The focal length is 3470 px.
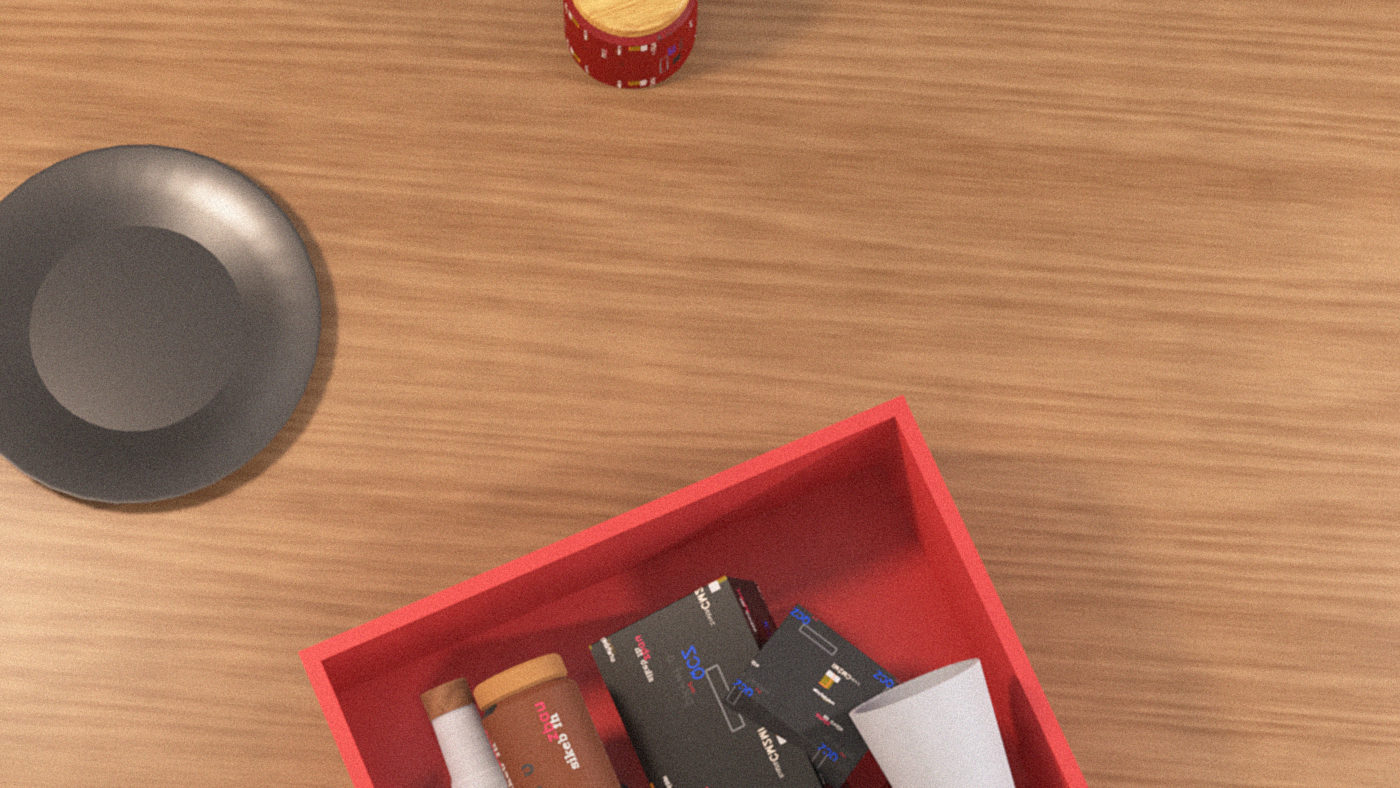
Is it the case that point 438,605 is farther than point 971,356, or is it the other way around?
point 971,356

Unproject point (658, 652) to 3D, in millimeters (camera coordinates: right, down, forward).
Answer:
(-25, 159, 2129)

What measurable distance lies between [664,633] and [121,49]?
21.69 inches

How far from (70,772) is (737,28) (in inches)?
25.76

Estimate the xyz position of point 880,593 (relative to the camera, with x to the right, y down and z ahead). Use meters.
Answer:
(0.115, 0.127, 2.216)

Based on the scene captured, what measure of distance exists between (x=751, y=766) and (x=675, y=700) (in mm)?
63

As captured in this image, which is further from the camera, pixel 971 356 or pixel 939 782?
pixel 971 356

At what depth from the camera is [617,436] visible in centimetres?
224.3

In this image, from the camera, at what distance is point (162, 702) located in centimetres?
219.1

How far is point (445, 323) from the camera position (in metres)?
2.260

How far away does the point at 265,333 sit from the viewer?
224.7 centimetres

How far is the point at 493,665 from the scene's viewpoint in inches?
86.57

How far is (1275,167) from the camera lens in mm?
2300

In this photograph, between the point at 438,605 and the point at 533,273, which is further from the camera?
the point at 533,273

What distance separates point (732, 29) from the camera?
2.318 metres

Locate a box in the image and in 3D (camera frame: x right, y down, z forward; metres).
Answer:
(811, 692), at (0.067, 0.181, 2.099)

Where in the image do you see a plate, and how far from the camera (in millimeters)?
(148, 323), 2252 millimeters

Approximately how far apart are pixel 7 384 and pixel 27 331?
39 millimetres

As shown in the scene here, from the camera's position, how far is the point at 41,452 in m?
2.217
